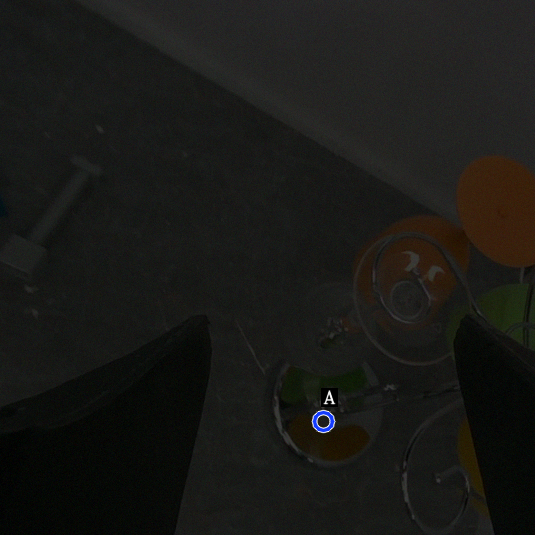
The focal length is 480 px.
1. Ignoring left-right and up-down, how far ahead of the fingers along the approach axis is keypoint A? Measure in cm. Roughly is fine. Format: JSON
{"value_cm": 13}
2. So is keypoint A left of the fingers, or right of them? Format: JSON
{"value": "left"}
